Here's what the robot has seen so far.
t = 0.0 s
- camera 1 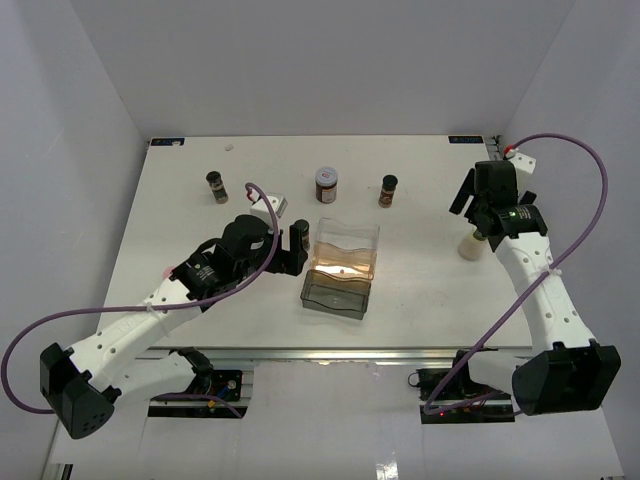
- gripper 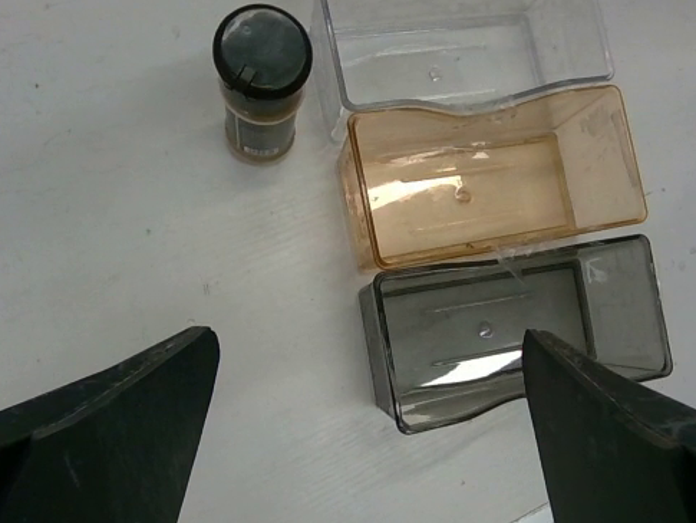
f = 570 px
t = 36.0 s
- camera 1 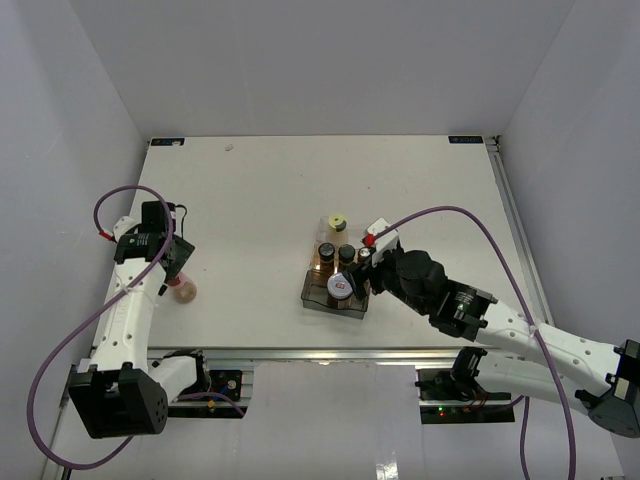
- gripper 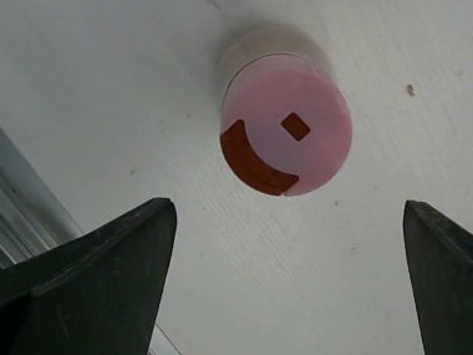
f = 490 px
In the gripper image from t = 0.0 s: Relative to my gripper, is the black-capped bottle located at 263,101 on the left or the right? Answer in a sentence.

Relative to my fingers, the black-capped bottle located at 263,101 is on my left.

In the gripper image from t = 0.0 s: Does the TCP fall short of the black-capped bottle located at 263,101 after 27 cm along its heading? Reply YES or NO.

NO

